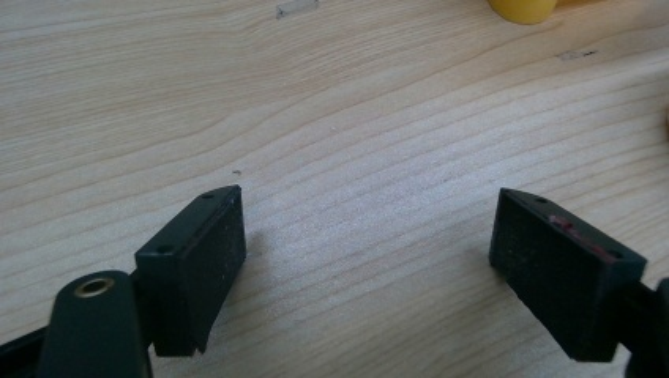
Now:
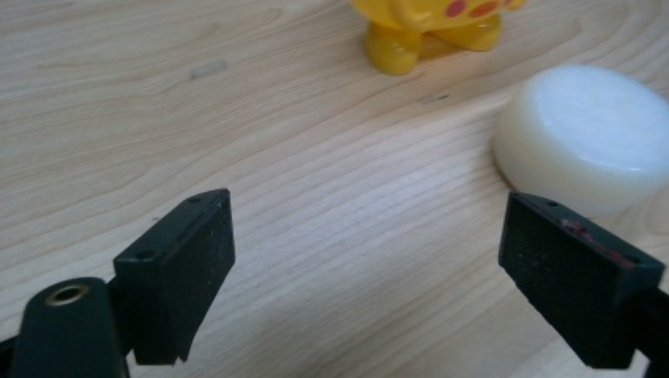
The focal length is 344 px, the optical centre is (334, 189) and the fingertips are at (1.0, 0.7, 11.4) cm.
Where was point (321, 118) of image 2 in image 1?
[433, 70]
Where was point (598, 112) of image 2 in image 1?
out of view
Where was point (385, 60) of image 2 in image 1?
[513, 5]
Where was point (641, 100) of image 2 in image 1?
out of view
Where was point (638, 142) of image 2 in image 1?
out of view
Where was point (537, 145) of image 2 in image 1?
out of view
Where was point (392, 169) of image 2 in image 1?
[527, 137]
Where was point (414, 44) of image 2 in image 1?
out of view
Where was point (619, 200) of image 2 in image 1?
out of view
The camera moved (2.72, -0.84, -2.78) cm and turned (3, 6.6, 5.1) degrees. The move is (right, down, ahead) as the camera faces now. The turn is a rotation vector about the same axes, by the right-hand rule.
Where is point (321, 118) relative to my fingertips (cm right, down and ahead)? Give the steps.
Same point in image 1: (433, 70)
Lens distortion: small
Corrected for the turn = (433, 70) rotated by (-3, -6.6, -5.1) degrees = (380, 86)
Parallax in x = 380 − 321 = 59 px
Pixels from centre = 380 − 334 = 46 px
Depth = (focal length × move right − pixels from centre × move ahead) / parallax = (344 × 2.72 − 46 × (-2.78)) / 59 = (935.68 − (-127.88)) / 59 = 1063.56 / 59 = 18.0 cm
Right of the camera = (x − centre x) × depth / focal length = (321 − 334) × 18.0 / 344 = -0.7 cm
Down from the camera = (y − centre y) × depth / focal length = (118 − 189) × 18.0 / 344 = -3.7 cm
Offset = (right, down, depth) − fingertips = (-0.7, -3.7, 18.0) − (1.0, 0.7, 11.4) = (-1.7, -4.4, 6.6) cm
Between the fingers? no
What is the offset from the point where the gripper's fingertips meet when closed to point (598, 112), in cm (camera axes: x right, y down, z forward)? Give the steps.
Same point in image 1: out of view, so can't triangulate
Depth by eye ≈ 13.6 cm
Right of the camera ≈ 10.6 cm
Down from the camera ≈ -3.1 cm
Offset = (right, down, depth) − fingertips = (10.6, -3.1, 13.6) − (1.0, 0.7, 11.4) = (9.6, -3.8, 2.2) cm
Between the fingers? no
